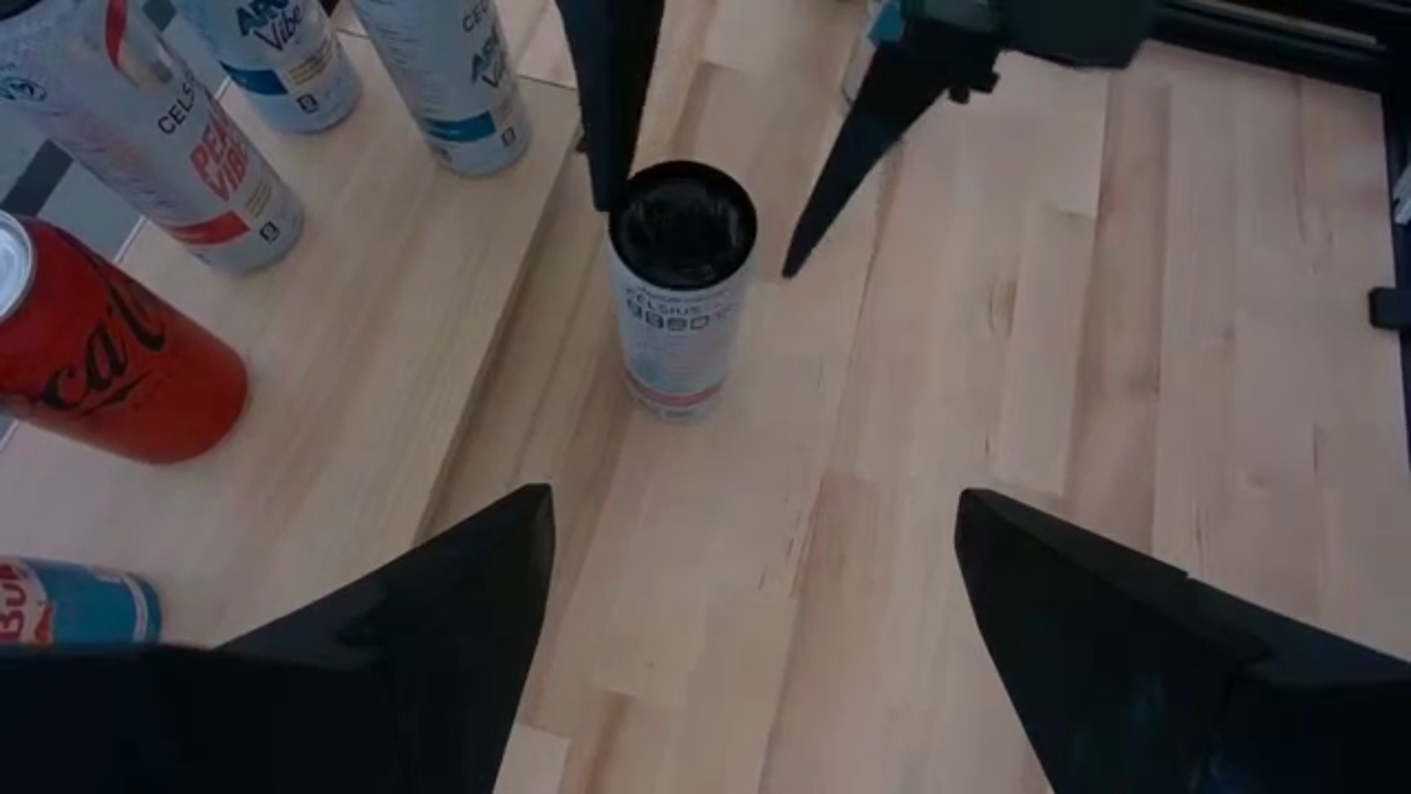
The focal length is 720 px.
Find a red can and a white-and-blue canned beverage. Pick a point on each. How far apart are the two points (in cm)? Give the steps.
Red can: at (120, 376), depth ≈ 26.2 cm
White-and-blue canned beverage: at (437, 36), depth ≈ 29.8 cm
Gap across the image ≈ 17.8 cm
Depth gap = 29.8 - 26.2 = 3.6 cm
Distance = √(gap across the image² + depth gap²) = √(17.8² + 3.6²) = 18.2 cm
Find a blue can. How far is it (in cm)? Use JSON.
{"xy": [71, 605], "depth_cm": 26.1}
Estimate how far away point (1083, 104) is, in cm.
48.6
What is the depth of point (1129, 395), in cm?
42.0
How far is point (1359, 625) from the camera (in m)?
0.384
